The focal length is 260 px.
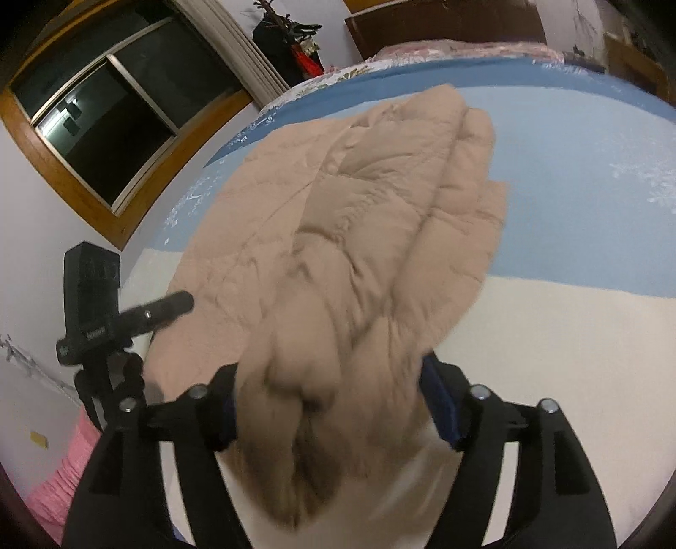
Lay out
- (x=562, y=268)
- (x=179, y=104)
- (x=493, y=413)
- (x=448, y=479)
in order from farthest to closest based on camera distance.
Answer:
(x=179, y=104) → (x=562, y=268) → (x=448, y=479) → (x=493, y=413)

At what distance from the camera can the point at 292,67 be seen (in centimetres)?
174.0

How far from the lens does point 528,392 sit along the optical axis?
0.106m

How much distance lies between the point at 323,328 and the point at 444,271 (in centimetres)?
7.3

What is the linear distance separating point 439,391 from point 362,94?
0.566 meters

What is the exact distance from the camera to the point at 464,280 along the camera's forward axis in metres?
0.146

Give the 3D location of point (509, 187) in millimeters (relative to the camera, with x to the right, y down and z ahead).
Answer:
(147, -77, 179)

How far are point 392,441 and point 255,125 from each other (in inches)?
38.17

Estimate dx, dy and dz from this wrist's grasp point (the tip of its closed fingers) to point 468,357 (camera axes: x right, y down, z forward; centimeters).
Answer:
(7.5, 1.2, 0.6)

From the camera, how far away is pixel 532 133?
0.637ft

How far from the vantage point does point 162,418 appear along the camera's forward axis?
61 mm

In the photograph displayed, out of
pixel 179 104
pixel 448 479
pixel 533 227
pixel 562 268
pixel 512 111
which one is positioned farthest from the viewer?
pixel 179 104

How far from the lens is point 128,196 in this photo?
112.7 centimetres

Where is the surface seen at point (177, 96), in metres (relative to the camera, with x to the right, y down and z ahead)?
(-1.162, -1.297, 1.243)

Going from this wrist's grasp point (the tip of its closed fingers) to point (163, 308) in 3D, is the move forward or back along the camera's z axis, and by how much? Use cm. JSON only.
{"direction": "forward", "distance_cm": 4.7}

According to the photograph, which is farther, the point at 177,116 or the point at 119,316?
the point at 177,116

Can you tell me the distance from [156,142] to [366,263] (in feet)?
6.252

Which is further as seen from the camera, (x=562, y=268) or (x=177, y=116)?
(x=177, y=116)

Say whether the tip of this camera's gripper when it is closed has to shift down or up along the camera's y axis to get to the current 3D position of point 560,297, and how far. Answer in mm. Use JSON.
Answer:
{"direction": "up", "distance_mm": 24}

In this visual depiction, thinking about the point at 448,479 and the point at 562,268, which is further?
the point at 562,268

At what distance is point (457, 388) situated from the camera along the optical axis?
8.0cm

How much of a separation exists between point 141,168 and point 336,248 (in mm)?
1787

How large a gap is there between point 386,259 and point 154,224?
1639 mm

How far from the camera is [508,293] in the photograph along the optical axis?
5.57 inches

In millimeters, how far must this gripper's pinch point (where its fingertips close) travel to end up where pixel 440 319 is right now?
56

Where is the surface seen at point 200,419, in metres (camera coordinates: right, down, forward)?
(-0.044, 0.045, 0.065)

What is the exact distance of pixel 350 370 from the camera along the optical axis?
111 mm
